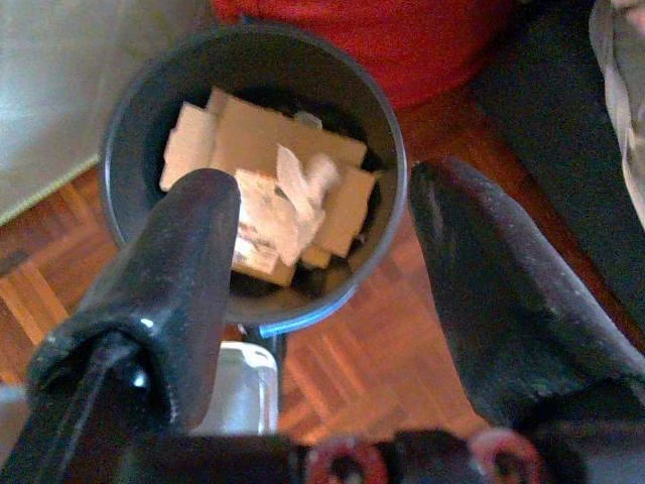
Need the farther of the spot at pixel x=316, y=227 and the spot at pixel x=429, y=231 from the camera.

the spot at pixel x=316, y=227

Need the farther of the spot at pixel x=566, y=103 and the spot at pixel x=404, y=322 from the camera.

the spot at pixel x=404, y=322

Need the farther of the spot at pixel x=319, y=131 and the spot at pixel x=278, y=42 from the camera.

the spot at pixel x=319, y=131

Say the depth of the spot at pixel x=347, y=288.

I'd estimate 41.9 cm.

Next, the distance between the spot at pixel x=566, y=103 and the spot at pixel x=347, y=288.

It's about 31.2 cm.

